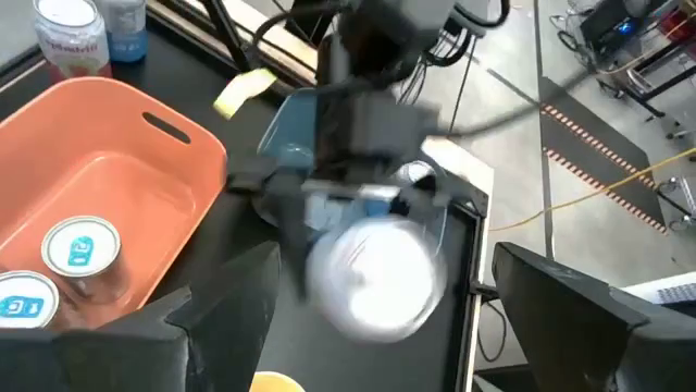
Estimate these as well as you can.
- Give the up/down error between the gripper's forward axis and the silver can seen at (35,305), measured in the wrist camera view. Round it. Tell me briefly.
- Around 11 centimetres down, I think.
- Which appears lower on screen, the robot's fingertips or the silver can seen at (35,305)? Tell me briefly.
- In the image, the silver can seen at (35,305) appears lower than the robot's fingertips.
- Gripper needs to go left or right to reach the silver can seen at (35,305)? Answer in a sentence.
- It's left for the silver can seen at (35,305).
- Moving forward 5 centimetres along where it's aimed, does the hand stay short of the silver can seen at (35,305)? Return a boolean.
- True
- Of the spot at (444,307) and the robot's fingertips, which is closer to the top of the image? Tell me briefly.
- The robot's fingertips are closer to the top edge than the spot at (444,307).
